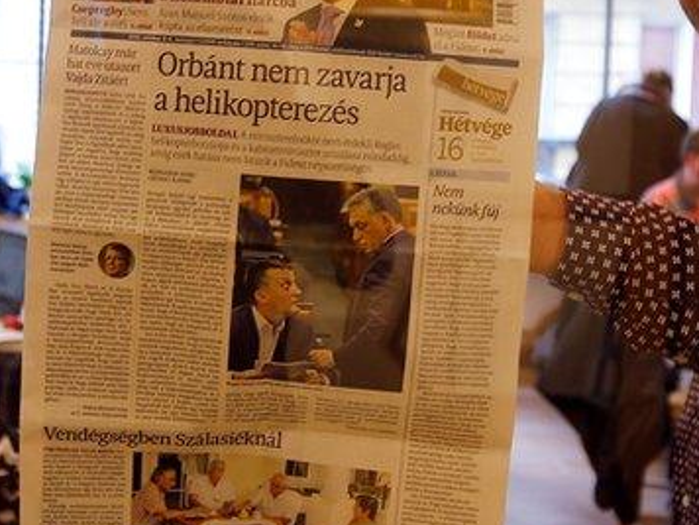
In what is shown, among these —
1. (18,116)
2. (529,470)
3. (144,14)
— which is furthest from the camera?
(18,116)

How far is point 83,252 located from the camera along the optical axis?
840 millimetres

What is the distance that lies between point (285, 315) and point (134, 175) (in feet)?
0.45

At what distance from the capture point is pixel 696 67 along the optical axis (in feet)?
6.72

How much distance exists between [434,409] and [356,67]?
23cm

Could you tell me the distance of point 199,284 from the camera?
0.86 meters

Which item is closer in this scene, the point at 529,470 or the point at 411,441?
the point at 411,441

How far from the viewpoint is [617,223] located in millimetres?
875

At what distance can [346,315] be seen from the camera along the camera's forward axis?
2.87 ft

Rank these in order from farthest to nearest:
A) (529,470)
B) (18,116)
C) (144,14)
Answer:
(18,116) > (529,470) > (144,14)

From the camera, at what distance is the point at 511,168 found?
0.87 meters

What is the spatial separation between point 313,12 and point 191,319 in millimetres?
213

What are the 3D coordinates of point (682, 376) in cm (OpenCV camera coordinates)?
(108, 38, 459)

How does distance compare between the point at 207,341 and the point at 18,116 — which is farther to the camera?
the point at 18,116

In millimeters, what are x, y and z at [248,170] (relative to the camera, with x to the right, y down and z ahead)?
(-65, -60, 855)

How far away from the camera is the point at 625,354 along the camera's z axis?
386 cm

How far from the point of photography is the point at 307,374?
0.89 meters

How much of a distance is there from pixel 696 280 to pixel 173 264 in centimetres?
33

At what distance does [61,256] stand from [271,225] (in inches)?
5.4

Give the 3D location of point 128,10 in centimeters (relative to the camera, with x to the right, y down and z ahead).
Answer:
(-14, -16, 84)

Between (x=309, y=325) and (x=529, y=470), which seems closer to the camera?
(x=309, y=325)

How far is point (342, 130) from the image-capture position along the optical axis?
86 cm
